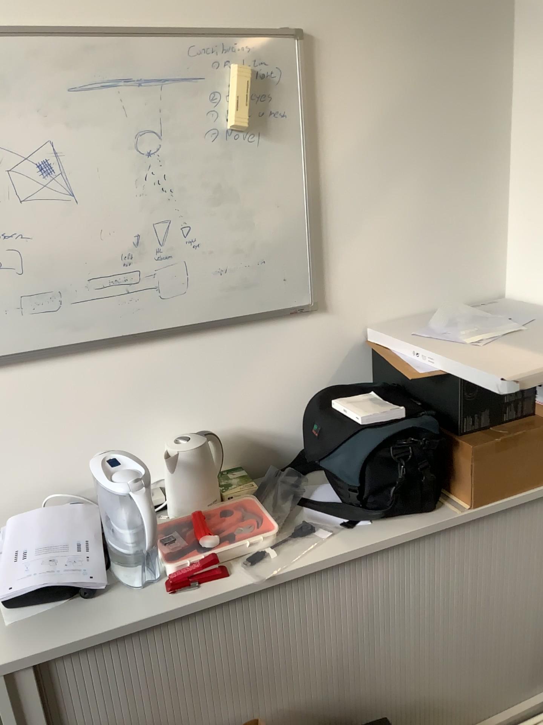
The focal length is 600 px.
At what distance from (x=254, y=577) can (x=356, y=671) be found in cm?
45

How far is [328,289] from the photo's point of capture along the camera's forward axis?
66.5 inches

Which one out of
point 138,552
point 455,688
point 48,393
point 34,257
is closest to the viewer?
point 138,552

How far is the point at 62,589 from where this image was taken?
129cm

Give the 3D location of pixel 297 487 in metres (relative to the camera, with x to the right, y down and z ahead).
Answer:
(0.07, 0.36, 1.65)

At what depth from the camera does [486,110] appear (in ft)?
5.79

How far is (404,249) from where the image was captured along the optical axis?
1770 millimetres

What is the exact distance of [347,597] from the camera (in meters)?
1.43

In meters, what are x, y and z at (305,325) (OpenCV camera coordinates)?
(0.10, -0.08, 1.70)

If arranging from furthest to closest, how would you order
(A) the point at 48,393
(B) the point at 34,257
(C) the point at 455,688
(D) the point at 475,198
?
1. (D) the point at 475,198
2. (C) the point at 455,688
3. (A) the point at 48,393
4. (B) the point at 34,257

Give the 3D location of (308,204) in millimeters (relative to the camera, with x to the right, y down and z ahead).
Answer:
(101, -402, 1606)

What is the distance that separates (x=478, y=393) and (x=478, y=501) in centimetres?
27

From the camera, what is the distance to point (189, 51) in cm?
138

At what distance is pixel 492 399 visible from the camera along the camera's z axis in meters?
1.52

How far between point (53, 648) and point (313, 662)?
62 centimetres

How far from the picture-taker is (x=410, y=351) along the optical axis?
5.16 feet

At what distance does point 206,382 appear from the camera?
1623mm

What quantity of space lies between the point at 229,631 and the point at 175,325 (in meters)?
0.73

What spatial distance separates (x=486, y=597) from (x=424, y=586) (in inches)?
9.1

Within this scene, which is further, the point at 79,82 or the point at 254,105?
the point at 254,105

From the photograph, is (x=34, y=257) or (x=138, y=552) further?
(x=34, y=257)

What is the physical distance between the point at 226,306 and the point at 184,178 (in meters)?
0.34

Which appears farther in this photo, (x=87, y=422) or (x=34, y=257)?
(x=87, y=422)
